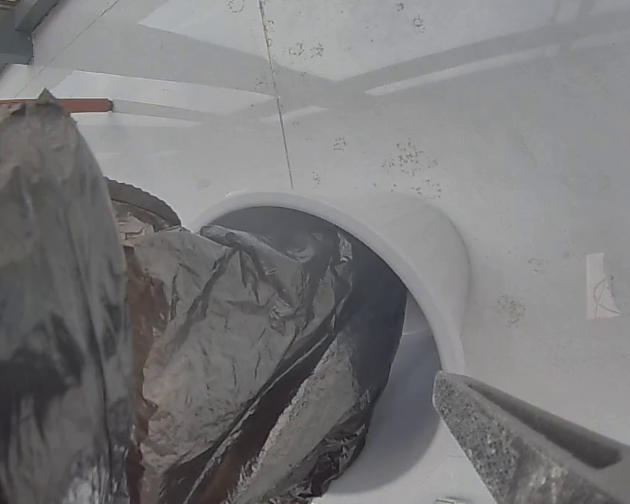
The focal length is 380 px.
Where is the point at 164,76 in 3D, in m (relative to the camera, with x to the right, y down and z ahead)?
(-0.248, -0.290, 0.552)

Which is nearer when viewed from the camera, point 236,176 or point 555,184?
point 555,184

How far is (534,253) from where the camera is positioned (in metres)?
0.369

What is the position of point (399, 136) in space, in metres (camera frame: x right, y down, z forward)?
(0.096, -0.126, 0.407)

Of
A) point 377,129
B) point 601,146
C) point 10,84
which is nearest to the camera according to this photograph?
point 601,146

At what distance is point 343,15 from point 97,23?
0.566 meters

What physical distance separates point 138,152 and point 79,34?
0.358 meters

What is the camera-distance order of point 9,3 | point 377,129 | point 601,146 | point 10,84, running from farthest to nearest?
point 10,84
point 9,3
point 377,129
point 601,146

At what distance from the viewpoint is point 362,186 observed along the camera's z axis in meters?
0.442

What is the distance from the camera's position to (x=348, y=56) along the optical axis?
1.338ft

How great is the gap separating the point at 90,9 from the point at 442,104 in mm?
747

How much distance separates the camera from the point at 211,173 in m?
0.549

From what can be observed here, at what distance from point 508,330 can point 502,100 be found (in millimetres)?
240

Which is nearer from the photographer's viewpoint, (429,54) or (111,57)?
(429,54)

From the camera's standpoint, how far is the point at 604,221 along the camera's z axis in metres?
0.329

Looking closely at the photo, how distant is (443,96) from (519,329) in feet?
0.855

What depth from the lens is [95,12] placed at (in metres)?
0.607

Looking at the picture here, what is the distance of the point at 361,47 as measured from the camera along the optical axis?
15.68 inches

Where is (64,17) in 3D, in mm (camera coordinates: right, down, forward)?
(-589, -550, 665)

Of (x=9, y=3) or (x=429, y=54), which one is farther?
(x=9, y=3)

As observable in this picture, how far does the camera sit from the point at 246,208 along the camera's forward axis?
234 mm

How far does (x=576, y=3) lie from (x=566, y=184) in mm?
178

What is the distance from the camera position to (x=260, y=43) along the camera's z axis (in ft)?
1.498
